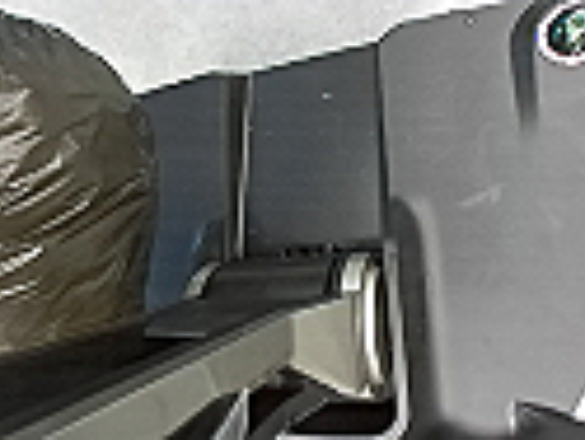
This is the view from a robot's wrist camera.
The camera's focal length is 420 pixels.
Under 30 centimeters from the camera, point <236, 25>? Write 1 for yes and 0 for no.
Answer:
0
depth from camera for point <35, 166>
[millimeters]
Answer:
About 260 millimeters.
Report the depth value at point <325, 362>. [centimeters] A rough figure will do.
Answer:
About 29 centimeters.
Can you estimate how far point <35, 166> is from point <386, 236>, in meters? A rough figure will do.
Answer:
About 0.30 meters.
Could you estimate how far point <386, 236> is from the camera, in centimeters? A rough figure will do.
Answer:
About 43 centimeters.
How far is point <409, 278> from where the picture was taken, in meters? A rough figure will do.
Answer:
About 0.40 meters.
